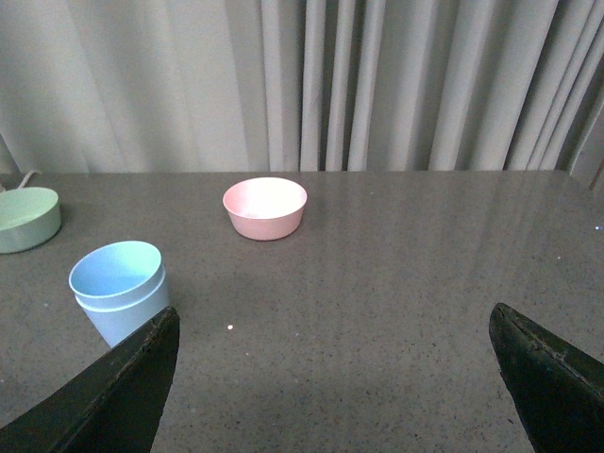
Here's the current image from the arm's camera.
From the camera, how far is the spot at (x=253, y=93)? around 64.7 centimetres
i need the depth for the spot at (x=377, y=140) around 70.1 centimetres
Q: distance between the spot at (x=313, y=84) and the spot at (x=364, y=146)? around 14.8 centimetres
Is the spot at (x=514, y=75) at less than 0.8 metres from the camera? yes
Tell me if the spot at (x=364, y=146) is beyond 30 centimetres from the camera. yes
